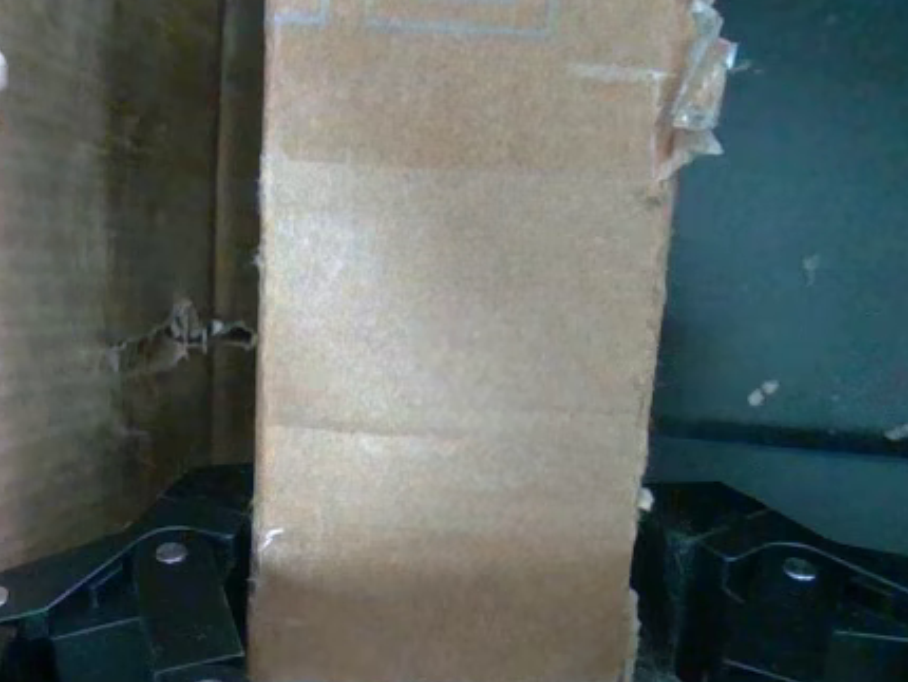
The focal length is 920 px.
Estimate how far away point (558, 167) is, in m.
0.116
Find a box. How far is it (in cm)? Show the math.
Location: (457, 321)
Endpoints: (258, 364), (653, 377)
Span in pixels = sqrt((653 - 258)^2 + (377 - 364)^2) = 395 px
True span: about 5.2 cm
Distance from the camera = focal length * true span / span in pixels = 920 * 5.2 / 395 = 12.1 cm
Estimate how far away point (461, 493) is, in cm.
12.3
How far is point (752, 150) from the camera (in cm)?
27.9
